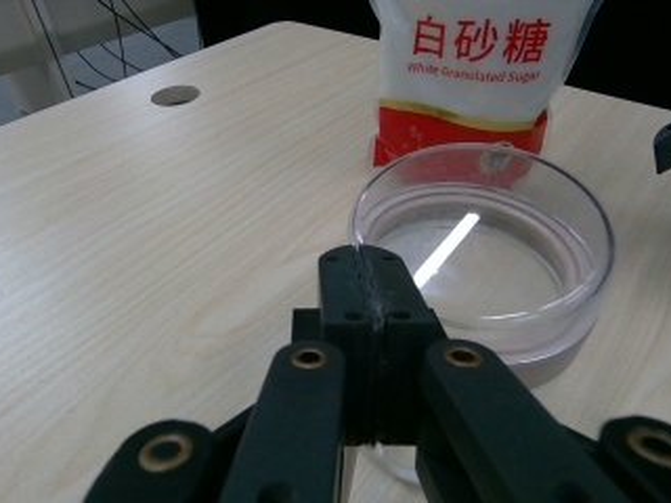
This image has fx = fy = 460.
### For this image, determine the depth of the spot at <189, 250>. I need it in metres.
0.286 m

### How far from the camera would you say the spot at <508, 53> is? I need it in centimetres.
25.4 cm

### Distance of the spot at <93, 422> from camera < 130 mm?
no

